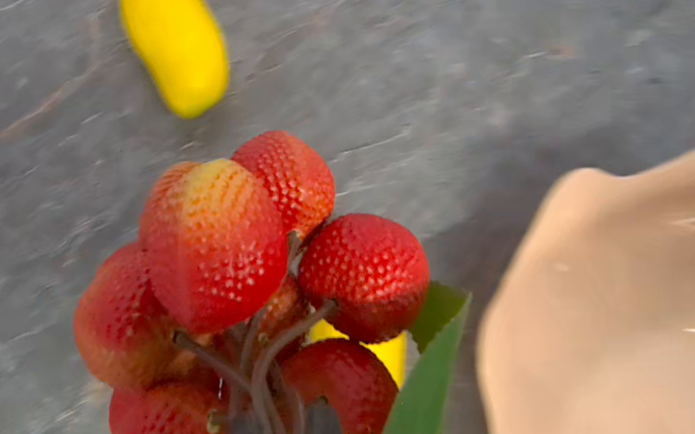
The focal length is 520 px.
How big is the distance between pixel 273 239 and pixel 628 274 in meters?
0.29

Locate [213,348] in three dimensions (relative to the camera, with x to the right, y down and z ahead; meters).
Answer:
(-0.031, 0.027, 0.120)

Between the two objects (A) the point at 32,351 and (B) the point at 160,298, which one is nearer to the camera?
(B) the point at 160,298

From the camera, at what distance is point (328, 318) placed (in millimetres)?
130

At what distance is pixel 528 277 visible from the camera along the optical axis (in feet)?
1.00

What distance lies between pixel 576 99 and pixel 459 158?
0.319 feet

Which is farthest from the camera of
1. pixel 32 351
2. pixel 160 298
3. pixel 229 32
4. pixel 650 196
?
pixel 229 32

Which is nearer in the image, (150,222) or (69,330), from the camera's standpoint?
(150,222)

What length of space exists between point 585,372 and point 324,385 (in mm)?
262

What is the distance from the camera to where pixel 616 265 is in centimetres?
34.4

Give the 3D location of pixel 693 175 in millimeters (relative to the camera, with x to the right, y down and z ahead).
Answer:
(188, -25, 323)

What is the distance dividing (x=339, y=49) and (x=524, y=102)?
13.4 cm

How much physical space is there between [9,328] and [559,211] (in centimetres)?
32.1

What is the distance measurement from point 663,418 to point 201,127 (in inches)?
12.55

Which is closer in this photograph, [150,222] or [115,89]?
[150,222]

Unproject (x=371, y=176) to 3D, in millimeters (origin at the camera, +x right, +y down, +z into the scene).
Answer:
(14, -27, 356)

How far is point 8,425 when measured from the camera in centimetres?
28.9

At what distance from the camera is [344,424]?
4.59 inches

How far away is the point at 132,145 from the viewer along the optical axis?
335 mm

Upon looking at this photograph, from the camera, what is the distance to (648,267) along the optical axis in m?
0.35

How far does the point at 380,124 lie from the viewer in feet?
1.20

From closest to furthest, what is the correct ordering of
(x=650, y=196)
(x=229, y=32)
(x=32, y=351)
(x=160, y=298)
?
(x=160, y=298) < (x=32, y=351) < (x=650, y=196) < (x=229, y=32)

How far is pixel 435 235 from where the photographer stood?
1.160ft
